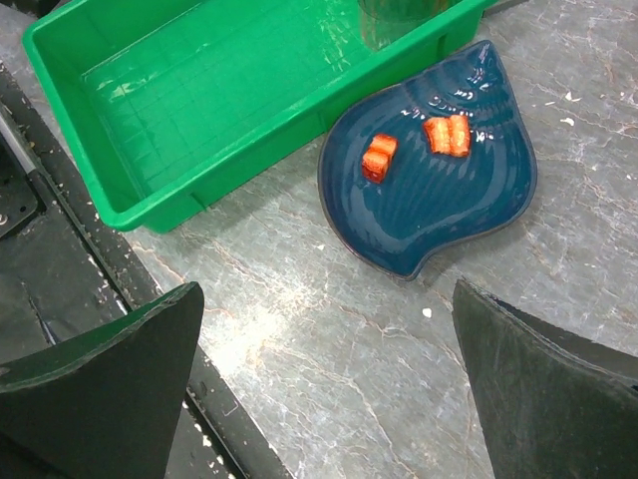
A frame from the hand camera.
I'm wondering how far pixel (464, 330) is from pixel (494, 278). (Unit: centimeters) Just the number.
20.7
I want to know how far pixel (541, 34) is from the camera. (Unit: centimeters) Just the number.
38.7
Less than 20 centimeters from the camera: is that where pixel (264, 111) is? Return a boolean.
False
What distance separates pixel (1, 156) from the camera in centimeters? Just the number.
42.6
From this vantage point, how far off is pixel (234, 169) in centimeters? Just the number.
35.0
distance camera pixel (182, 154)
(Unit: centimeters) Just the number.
40.4
